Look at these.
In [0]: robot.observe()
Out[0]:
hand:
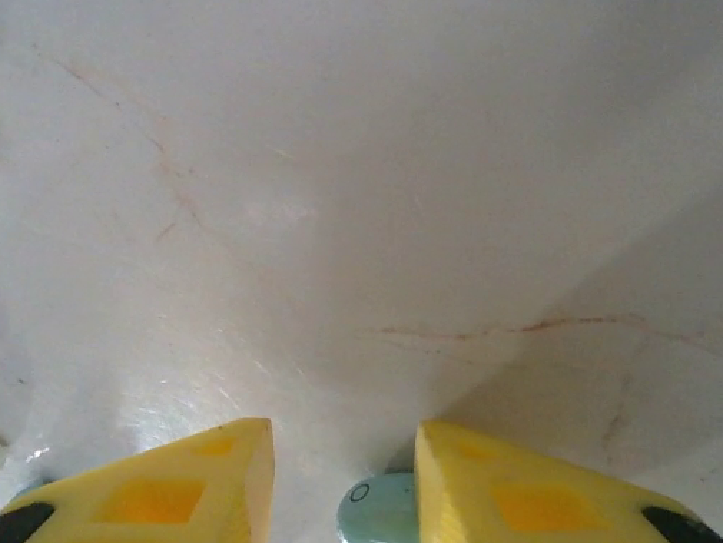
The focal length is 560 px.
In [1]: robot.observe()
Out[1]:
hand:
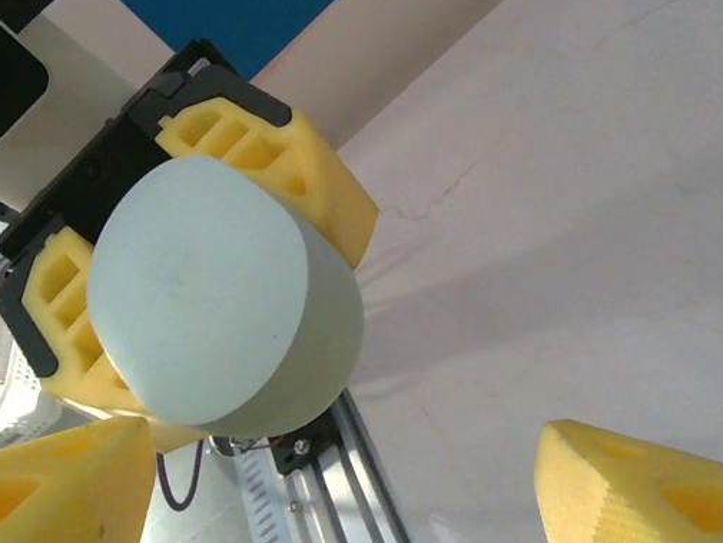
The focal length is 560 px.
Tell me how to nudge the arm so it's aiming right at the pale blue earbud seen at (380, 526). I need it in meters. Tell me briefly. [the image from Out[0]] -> Roughly 0.006 m to the right and 0.006 m down.
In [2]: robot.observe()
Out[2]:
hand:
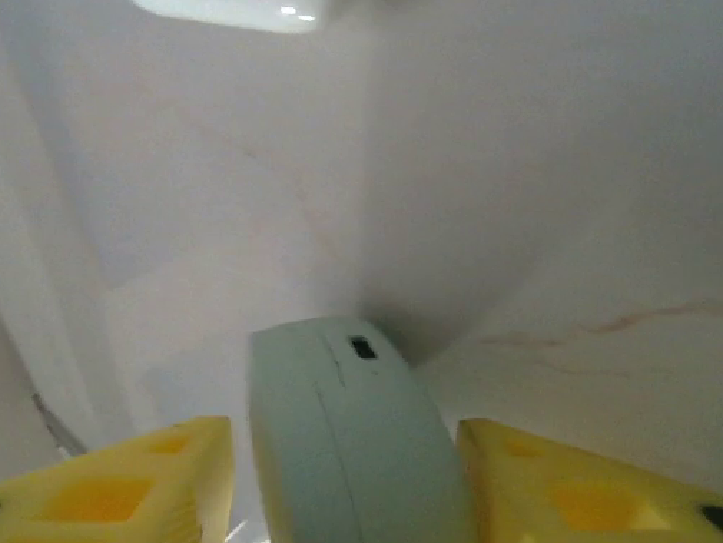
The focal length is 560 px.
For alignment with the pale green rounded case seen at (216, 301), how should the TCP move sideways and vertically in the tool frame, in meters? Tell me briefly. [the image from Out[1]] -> Go 0.021 m to the left and 0.022 m up.
